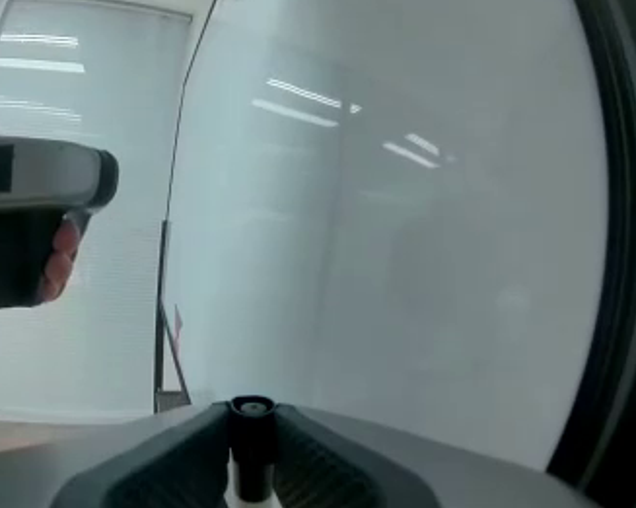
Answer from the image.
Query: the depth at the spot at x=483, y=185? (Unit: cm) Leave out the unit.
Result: 8.4
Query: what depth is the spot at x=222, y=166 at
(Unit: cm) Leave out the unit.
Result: 36.1
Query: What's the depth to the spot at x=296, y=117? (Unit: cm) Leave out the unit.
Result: 19.2
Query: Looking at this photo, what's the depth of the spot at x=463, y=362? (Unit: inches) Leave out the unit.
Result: 3.4
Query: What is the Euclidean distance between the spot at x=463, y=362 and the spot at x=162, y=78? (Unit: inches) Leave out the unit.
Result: 63.3
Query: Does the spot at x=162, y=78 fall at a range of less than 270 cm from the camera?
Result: yes
